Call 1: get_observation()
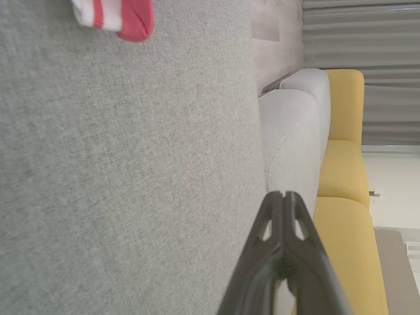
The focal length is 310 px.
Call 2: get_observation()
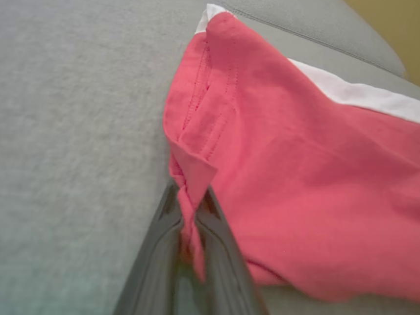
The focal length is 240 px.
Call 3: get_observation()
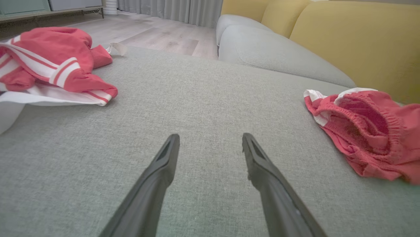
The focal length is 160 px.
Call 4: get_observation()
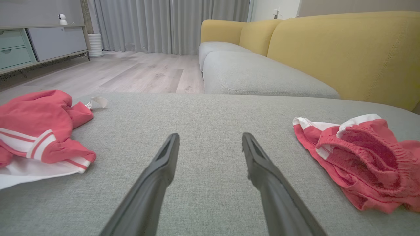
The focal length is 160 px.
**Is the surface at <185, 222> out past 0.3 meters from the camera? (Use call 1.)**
No

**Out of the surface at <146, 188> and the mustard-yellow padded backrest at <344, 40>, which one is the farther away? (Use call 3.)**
mustard-yellow padded backrest at <344, 40>

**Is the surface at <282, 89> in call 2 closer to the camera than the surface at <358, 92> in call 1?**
Yes

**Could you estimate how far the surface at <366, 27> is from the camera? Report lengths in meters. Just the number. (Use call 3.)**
0.705

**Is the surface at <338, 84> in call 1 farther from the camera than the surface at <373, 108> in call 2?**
Yes

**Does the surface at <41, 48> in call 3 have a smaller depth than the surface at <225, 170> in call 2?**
No

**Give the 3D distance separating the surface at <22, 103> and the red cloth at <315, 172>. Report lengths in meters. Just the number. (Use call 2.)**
0.139

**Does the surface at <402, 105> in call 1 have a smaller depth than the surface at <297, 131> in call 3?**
No

